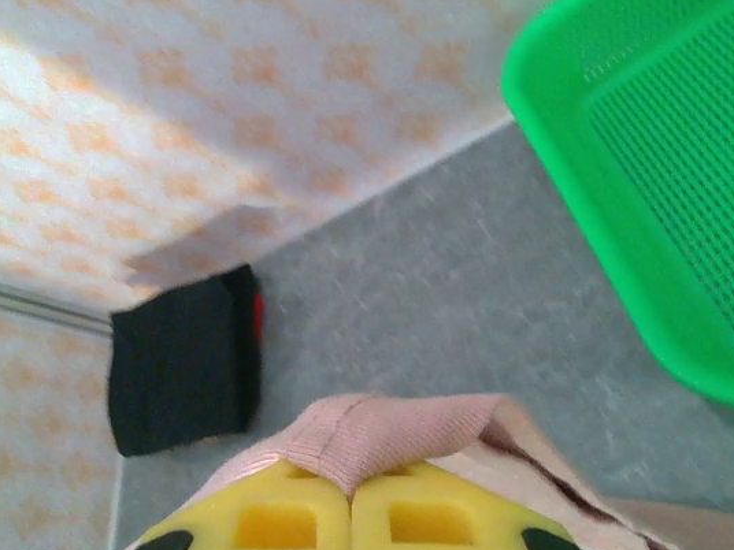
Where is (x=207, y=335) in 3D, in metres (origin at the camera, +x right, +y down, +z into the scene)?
(-0.210, 0.080, 0.698)

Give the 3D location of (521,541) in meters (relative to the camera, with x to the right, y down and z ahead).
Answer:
(0.018, 0.030, 0.062)

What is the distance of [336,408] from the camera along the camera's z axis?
3.45 inches

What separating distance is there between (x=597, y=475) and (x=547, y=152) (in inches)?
10.21

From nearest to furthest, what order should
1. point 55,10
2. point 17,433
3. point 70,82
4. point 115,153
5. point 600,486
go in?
point 600,486 → point 55,10 → point 70,82 → point 115,153 → point 17,433

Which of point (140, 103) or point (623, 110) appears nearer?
point (623, 110)

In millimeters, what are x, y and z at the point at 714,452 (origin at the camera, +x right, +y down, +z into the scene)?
(246, 126, 384)

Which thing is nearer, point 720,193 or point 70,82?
point 720,193

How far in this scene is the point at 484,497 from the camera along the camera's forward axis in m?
0.072

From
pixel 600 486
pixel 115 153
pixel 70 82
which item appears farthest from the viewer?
pixel 115 153

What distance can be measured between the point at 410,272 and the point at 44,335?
69.1 cm

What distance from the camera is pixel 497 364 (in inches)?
19.97

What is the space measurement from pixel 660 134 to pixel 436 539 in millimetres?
502

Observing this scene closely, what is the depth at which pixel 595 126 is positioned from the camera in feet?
1.701

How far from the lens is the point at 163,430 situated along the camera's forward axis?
713 mm

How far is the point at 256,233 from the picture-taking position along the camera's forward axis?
0.796 meters

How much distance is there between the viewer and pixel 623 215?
437 millimetres

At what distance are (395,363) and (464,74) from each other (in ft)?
1.042

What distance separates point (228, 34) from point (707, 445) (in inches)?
20.72

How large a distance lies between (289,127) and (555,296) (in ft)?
1.131

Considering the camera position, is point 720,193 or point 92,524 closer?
point 720,193

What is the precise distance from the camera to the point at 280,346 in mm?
706

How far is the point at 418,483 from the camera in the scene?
7.6 centimetres
